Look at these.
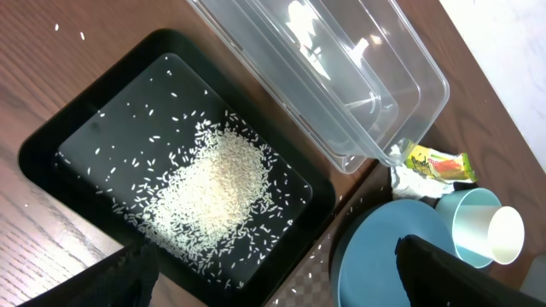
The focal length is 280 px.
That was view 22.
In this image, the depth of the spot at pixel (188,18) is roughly 31 cm.
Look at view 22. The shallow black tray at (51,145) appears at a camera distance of 26 cm.
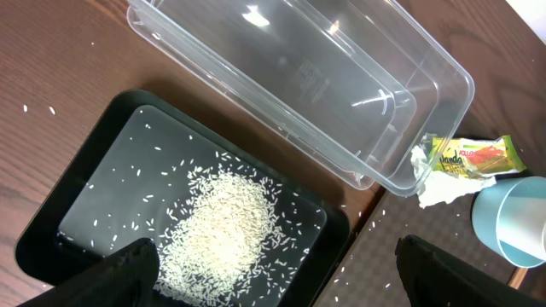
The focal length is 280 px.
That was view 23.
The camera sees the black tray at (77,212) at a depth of 27 cm.
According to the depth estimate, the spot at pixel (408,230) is 36 cm from the camera.
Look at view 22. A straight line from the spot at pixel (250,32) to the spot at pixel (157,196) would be 20 cm long.
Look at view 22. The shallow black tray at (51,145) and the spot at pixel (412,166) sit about 43 cm from each other.
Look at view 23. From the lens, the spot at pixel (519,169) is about 35 cm away.
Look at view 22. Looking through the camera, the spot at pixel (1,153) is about 25 cm away.
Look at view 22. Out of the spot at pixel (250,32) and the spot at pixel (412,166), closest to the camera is the spot at pixel (250,32).
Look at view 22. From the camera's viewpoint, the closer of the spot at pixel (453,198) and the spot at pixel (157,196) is the spot at pixel (157,196).
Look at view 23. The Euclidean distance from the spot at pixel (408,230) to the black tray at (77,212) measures 39 cm.
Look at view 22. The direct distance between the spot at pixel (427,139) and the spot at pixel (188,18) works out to 39 cm.
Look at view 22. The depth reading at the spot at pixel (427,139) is 44 cm.
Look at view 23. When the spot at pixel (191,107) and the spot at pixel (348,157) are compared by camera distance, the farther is the spot at pixel (191,107).
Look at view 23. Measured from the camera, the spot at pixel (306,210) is 33 cm away.
